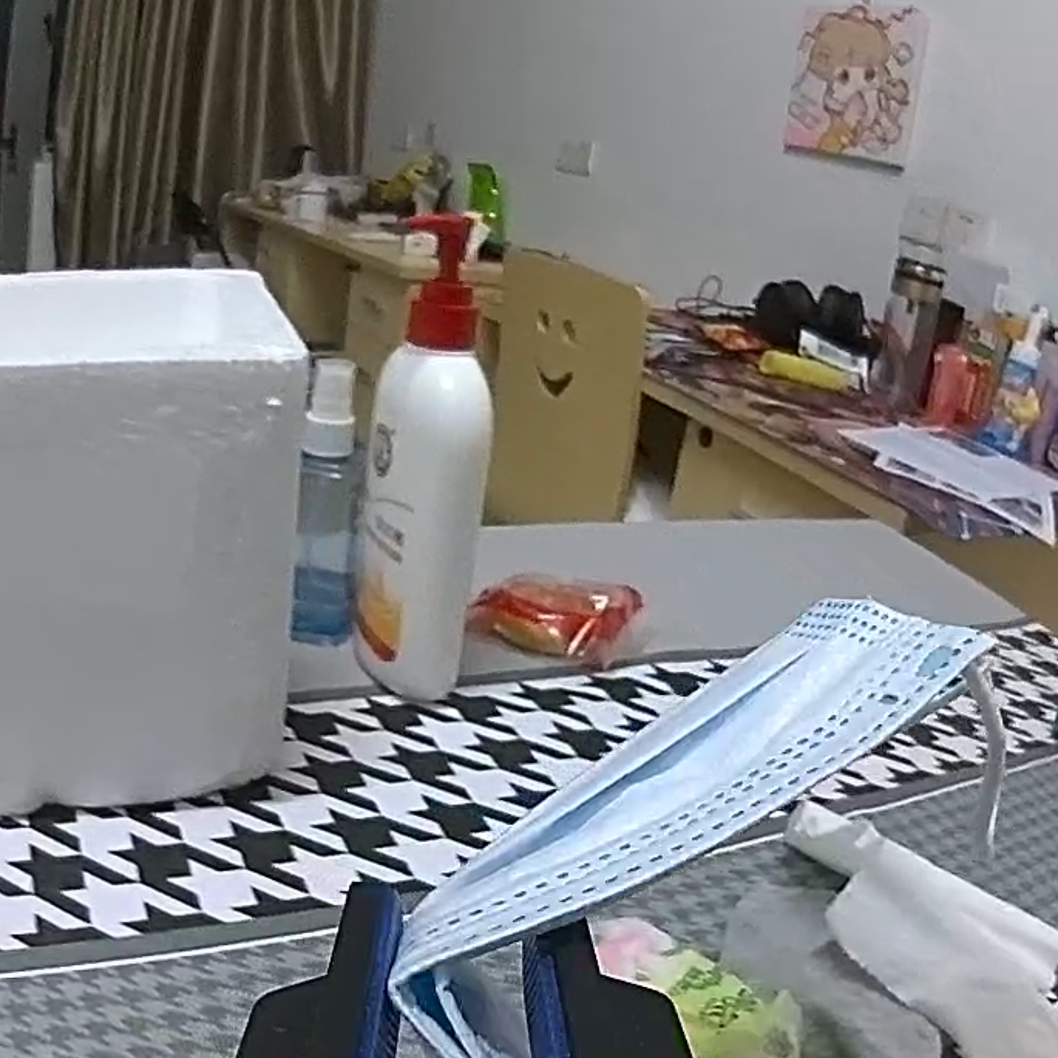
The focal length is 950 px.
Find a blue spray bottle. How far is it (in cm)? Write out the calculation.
Pixel: (331, 512)
Edge pixels: (319, 647), (331, 358)
Apparent size = sqrt((331 - 319)^2 + (647 - 358)^2) = 289 px
Real size ≈ 13.2 cm
Distance = focal length * real size / apparent size = 950 * 13.2 / 289 = 43.4 cm
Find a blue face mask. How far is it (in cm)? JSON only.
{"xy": [701, 759], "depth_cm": 12.0}
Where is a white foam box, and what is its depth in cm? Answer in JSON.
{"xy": [17, 545], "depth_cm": 25.5}
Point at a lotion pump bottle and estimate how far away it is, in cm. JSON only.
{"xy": [430, 496], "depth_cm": 36.1}
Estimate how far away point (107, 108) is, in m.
2.953
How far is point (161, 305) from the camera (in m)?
0.381
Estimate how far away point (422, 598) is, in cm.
38.3
